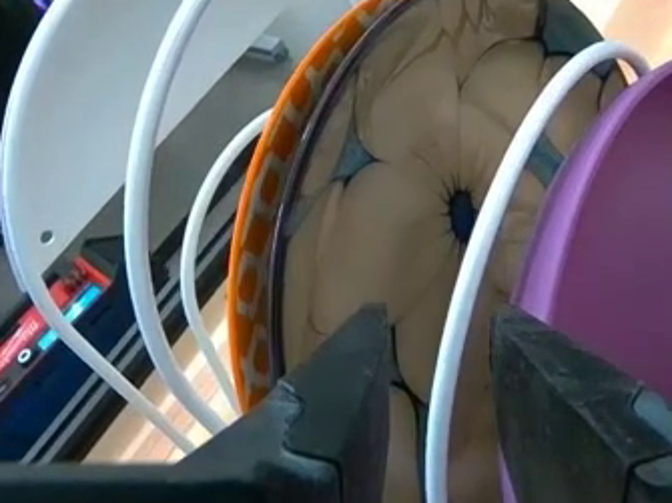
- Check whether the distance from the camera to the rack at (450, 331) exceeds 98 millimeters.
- Yep.
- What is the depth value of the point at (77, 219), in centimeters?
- 20.9 centimeters.
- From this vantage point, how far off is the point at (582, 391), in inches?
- 2.8 inches.
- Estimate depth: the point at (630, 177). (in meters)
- 0.191 meters.
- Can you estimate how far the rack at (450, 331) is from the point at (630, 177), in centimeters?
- 8.6 centimeters.
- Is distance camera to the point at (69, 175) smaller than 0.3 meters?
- Yep.
